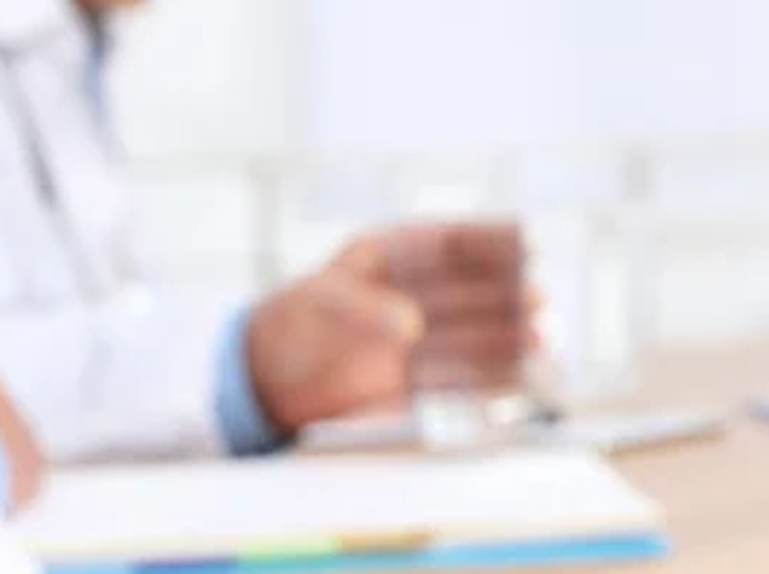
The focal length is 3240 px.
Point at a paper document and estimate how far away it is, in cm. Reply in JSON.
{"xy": [326, 508], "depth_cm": 116.5}
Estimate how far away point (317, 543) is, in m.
1.098
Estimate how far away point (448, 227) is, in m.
1.547
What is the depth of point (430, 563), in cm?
109.6
